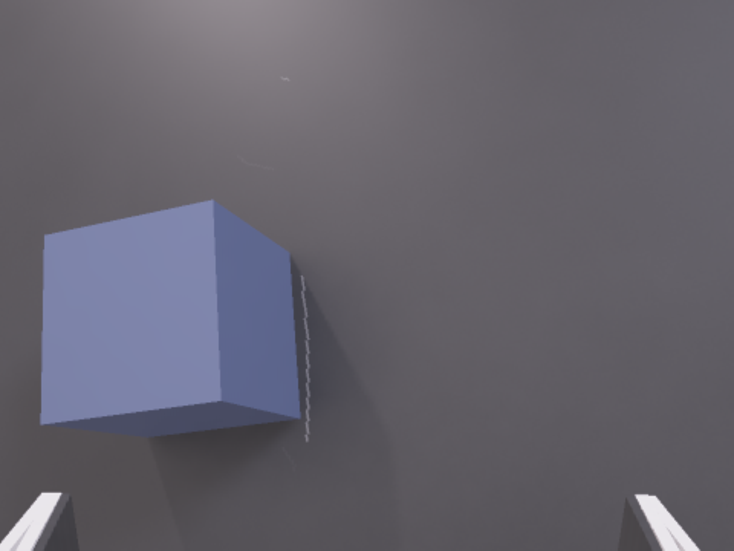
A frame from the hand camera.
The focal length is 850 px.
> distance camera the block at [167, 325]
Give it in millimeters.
188 mm or so.
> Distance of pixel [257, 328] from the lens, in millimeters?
Roughly 205 mm.
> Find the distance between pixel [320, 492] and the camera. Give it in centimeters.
The camera is 21.6 cm from pixel [320, 492].
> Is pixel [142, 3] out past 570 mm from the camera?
no
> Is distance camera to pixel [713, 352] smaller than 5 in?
no
